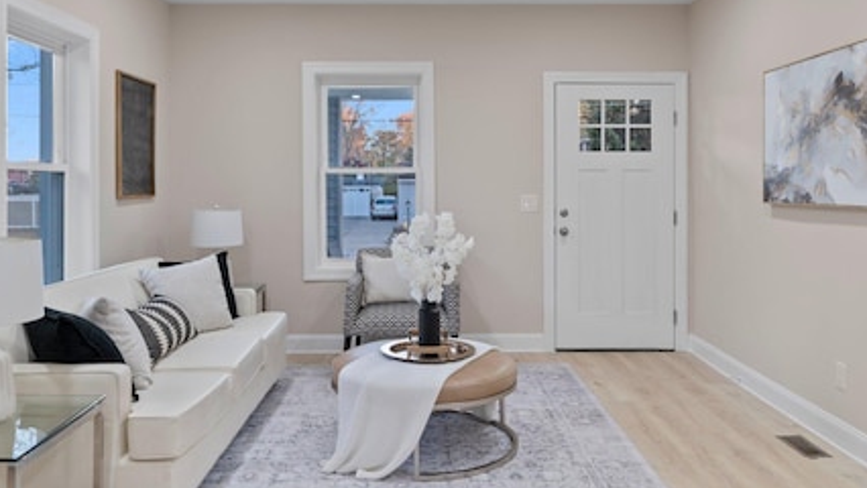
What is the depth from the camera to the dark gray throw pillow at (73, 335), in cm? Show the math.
Edge pixels: (25, 336), (114, 342)
True size across the line of sight: about 32.1 cm
Size in pixels = sqrt((114 - 25)^2 + (342 - 336)^2) = 89 px
Focal length: about 670 px
Depth = focal length * true size / size in pixels = 670 * 32.1 / 89 = 241.7 cm
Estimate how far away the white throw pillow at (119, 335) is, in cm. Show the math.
Edge pixels: (91, 299), (151, 385)
True size across the line of sight: about 41.4 cm
Size in pixels = sqrt((151 - 91)^2 + (385 - 299)^2) = 105 px
Depth = focal length * true size / size in pixels = 670 * 41.4 / 105 = 264.2 cm
